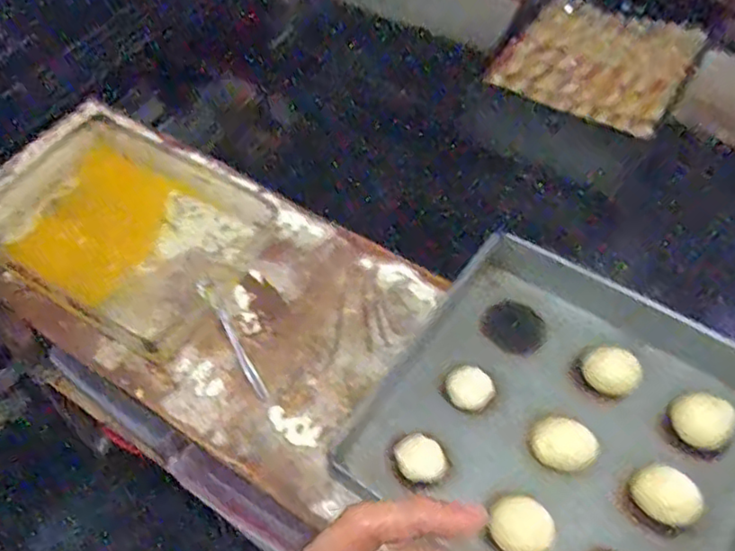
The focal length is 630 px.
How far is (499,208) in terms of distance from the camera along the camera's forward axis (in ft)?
6.239

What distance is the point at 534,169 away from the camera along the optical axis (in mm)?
1864

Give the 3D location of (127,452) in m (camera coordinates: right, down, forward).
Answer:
(-0.402, 0.296, 0.988)

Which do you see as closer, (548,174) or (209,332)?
(209,332)

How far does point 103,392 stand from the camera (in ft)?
2.988

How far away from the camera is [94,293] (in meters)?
1.015

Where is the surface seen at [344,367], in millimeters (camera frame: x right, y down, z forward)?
(-34, 125, 844)

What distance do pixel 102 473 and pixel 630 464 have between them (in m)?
0.778

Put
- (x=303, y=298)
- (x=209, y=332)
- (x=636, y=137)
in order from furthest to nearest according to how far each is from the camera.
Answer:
(x=636, y=137)
(x=303, y=298)
(x=209, y=332)

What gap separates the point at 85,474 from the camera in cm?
97.7

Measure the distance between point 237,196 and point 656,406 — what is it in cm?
64.9

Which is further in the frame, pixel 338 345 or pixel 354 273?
pixel 354 273

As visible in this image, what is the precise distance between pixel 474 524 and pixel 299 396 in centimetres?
61.9

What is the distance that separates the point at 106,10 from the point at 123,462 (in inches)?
26.94

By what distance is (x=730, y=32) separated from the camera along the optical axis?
2054 millimetres

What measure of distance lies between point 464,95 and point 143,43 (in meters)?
0.893

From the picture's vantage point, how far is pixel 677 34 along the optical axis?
2.018m

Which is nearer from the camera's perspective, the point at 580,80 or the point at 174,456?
the point at 174,456

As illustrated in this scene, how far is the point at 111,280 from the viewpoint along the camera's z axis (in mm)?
1034

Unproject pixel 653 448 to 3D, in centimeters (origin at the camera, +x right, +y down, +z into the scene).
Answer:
(33.8, 21.3, 80.8)

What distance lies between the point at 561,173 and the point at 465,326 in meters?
1.139

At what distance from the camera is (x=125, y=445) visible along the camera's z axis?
3.213 ft

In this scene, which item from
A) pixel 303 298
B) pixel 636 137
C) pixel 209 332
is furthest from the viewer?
pixel 636 137
